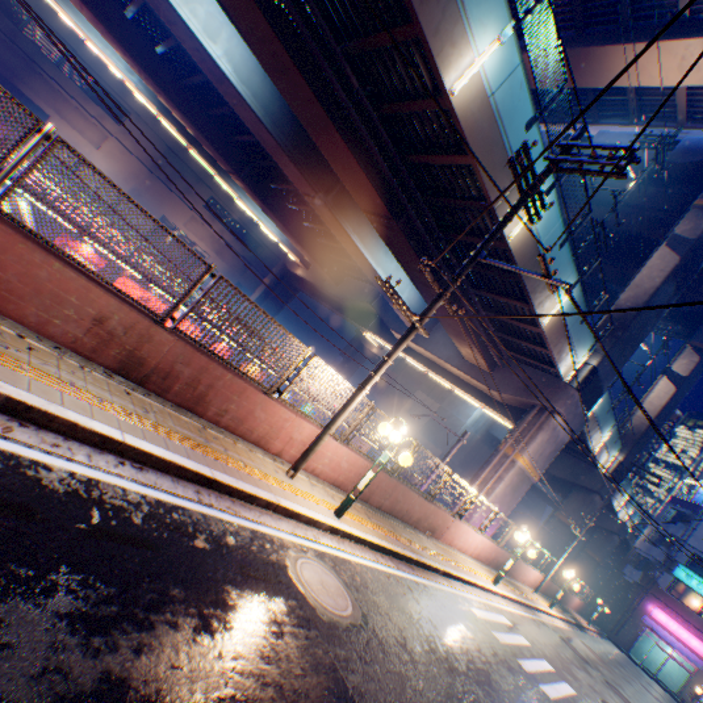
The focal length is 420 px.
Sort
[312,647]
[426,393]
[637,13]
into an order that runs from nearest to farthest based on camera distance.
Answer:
[312,647] → [637,13] → [426,393]

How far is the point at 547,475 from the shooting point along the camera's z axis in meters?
32.4

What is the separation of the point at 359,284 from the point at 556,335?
18.3 m

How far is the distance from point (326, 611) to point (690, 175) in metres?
29.9

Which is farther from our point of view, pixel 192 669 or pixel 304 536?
pixel 304 536

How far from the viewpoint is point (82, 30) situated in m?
26.0

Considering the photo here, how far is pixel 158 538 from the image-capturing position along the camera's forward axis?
171 inches

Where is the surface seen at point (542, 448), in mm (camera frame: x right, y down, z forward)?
(9682, 4934, 20504)

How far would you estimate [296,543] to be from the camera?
21.7 feet

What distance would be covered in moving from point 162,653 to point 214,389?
4.93m

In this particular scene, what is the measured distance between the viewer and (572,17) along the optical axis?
22.2 m

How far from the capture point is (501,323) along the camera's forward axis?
68.0 feet

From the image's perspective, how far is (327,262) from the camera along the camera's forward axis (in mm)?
33901

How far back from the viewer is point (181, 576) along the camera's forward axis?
4082 millimetres

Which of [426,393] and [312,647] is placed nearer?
[312,647]

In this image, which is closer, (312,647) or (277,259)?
(312,647)

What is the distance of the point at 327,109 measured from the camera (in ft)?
41.5

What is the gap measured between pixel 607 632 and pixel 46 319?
168 ft

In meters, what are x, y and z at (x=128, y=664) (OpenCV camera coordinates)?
(-1.53, 2.16, 2.91)

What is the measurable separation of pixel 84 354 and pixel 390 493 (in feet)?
28.2

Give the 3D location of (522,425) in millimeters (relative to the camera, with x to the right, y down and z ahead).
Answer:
(8657, 3726, 20540)

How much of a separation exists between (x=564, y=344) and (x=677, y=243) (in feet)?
30.5

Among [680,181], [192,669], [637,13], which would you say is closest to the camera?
[192,669]
